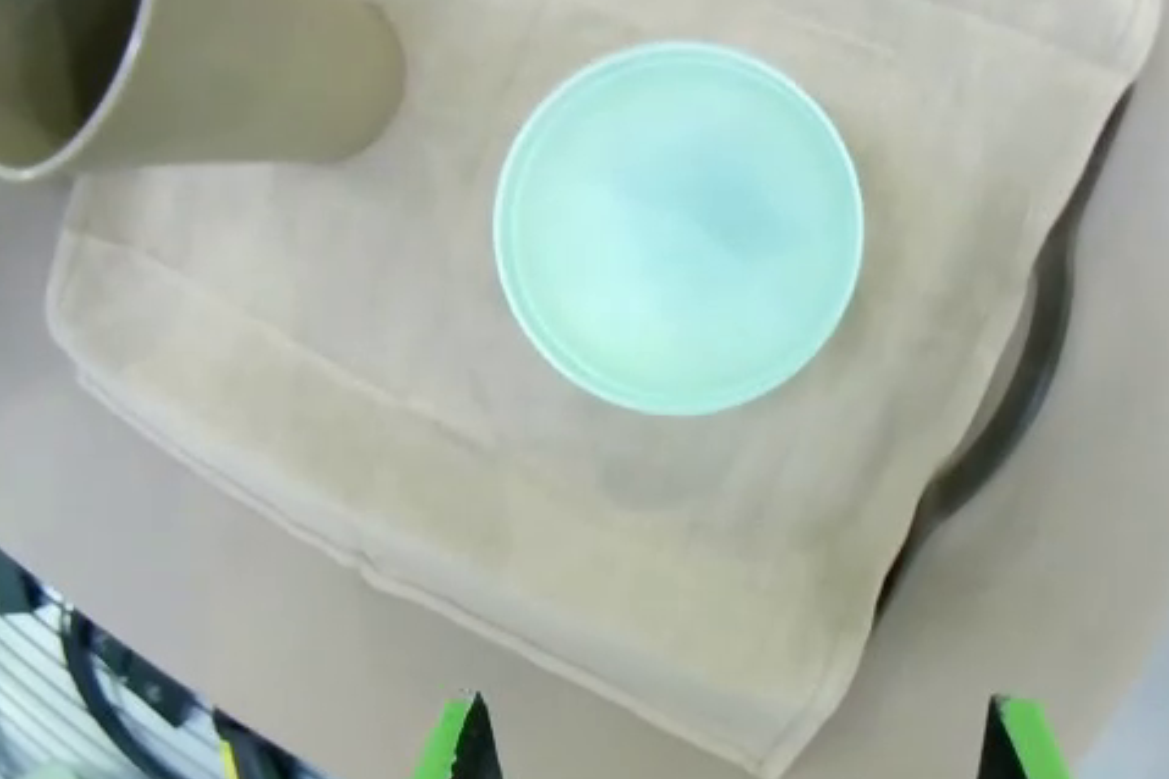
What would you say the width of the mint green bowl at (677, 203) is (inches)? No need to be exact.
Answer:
Just about 5 in.
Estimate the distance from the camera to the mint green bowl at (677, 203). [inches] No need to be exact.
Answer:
It's 10 in away.
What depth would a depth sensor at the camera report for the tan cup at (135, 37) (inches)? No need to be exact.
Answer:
Roughly 6 in from the viewpoint.
